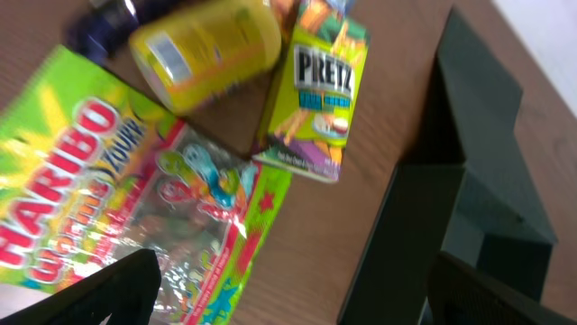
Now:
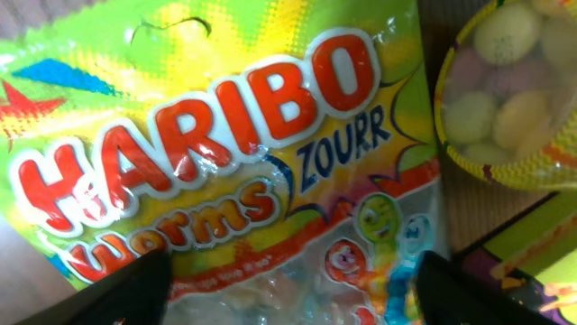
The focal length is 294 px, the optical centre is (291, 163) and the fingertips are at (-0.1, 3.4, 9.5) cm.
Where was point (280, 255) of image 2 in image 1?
[129, 204]
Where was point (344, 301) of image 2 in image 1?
[192, 209]
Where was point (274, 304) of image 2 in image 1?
[156, 230]
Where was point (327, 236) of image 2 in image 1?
[151, 184]
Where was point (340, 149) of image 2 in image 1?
[123, 146]
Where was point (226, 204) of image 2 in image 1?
[84, 198]
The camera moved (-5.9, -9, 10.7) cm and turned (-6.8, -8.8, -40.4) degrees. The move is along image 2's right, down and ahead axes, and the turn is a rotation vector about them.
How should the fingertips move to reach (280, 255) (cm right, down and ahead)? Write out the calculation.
Same point in image 1: (129, 204)
Lens distortion: small
Without the rotation = (129, 204) rotated by (6.8, 8.8, 40.4) degrees = (202, 77)
Disparity in y = 77 - 255 = -178 px
Pixels from centre = 77 - 163 = -86 px
Depth = (focal length × move down - pixels from centre × move ahead) / disparity = (294 × (-9) - (-86) × 10.7) / (-178) = (-2646 - (-920.2)) / (-178) = -1725.8 / (-178) = 9.7 cm
Right of the camera = (x - centre x) × depth / focal length = (280 - 291) × 9.7 / 294 = -0.4 cm
Down from the camera = (y - centre y) × depth / focal length = (255 - 163) × 9.7 / 294 = 3.0 cm
Offset = (right, down, depth) - fingertips = (-0.4, 3.0, 9.7) - (-0.1, 3.4, 9.5) = (-0.3, -0.4, 0.2) cm
If I closed now, would that point be between the fingertips? yes
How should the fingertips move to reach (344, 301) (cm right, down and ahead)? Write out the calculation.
Same point in image 1: (192, 209)
Lens distortion: small
Without the rotation = (192, 209) rotated by (6.8, 8.8, 40.4) degrees = (242, 118)
Disparity in y = 118 - 301 = -183 px
Pixels from centre = 118 - 163 = -45 px
Depth = (focal length × move down - pixels from centre × move ahead) / disparity = (294 × (-9) - (-45) × 10.7) / (-183) = (-2646 - (-481.5)) / (-183) = -2164.5 / (-183) = 11.8 cm
Right of the camera = (x - centre x) × depth / focal length = (344 - 291) × 11.8 / 294 = 2.1 cm
Down from the camera = (y - centre y) × depth / focal length = (301 - 163) × 11.8 / 294 = 5.5 cm
Offset = (right, down, depth) - fingertips = (2.1, 5.5, 11.8) - (-0.1, 3.4, 9.5) = (2.2, 2.1, 2.3) cm
If I closed now, would that point be between the fingertips? no
